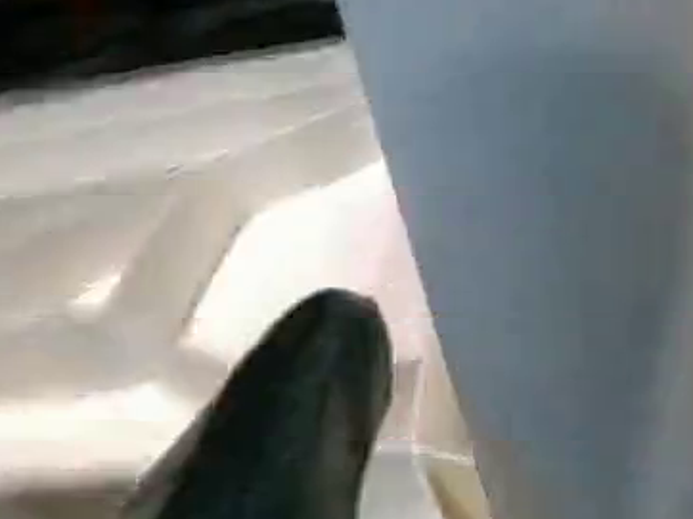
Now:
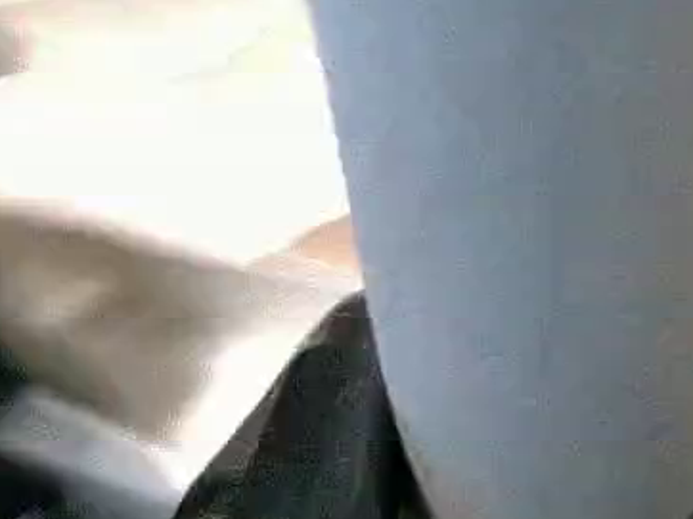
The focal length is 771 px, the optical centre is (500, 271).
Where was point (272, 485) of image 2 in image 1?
on the gripper
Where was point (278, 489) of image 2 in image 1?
on the gripper
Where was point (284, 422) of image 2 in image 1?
on the gripper
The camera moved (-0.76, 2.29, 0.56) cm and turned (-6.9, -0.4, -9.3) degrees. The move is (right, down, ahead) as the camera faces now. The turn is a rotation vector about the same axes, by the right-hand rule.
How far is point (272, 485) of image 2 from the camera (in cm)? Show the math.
In image 1: it moves with the camera, so can't triangulate
Depth by eye ~ 6.5 cm
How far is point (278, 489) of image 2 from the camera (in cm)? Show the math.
In image 1: it moves with the camera, so can't triangulate
Depth by eye ~ 6.5 cm
